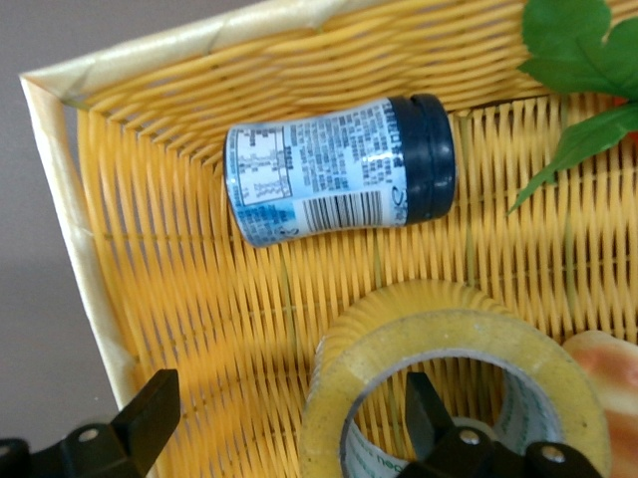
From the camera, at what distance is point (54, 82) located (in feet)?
0.410

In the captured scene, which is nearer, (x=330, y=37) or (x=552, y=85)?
(x=330, y=37)

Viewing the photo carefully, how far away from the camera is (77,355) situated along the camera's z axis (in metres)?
0.210

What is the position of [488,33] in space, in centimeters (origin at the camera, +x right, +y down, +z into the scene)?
(5.7, -7.0, 13.0)

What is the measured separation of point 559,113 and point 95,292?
0.661 feet

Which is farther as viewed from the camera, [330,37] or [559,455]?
[330,37]

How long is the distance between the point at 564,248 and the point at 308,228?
12.3cm

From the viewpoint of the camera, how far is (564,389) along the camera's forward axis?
0.441ft

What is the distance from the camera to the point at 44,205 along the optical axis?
0.202m

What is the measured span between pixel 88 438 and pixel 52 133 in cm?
9.7

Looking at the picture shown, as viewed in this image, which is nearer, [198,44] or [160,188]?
[198,44]

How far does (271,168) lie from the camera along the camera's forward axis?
134 mm

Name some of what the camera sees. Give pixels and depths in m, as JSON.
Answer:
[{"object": "peach-coloured toy", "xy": [610, 370], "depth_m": 0.158}, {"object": "tape", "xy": [451, 370], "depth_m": 0.188}]

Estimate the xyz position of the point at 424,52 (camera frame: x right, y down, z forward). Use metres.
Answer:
(0.036, -0.066, 0.134)

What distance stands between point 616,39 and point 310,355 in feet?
0.571

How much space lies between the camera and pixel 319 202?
135 millimetres

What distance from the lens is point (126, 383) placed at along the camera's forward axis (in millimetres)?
142

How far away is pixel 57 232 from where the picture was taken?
7.98 inches
